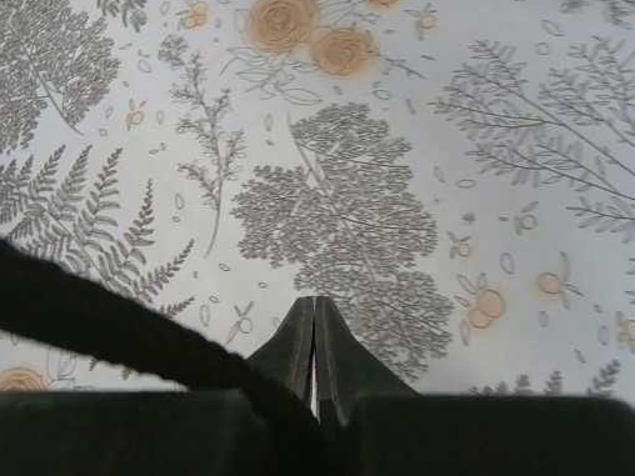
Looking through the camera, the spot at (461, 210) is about 21.0 cm away.
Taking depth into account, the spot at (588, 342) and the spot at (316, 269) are 11.2 cm apart.
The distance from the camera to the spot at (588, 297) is 18.9 cm.
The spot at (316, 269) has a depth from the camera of 21.8 cm.
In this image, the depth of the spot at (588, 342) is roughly 18.4 cm.
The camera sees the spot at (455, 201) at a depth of 21.2 cm.
